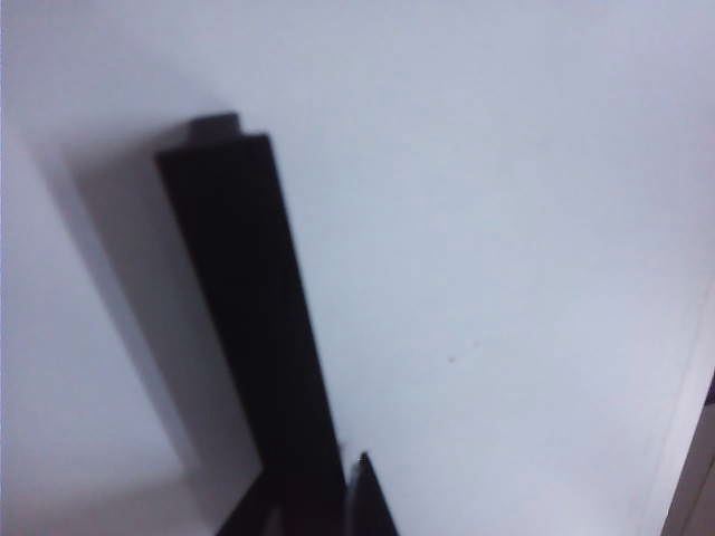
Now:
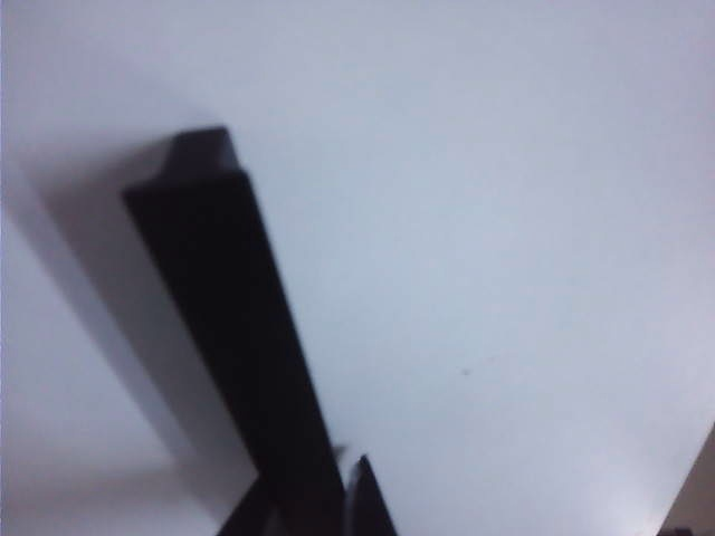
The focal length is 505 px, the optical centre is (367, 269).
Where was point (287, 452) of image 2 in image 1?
on the gripper
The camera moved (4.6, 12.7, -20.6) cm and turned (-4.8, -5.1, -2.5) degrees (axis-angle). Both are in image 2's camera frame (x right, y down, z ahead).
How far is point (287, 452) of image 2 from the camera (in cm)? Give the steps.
In image 1: it moves with the camera, so can't triangulate
Depth by eye ~ 7.3 cm
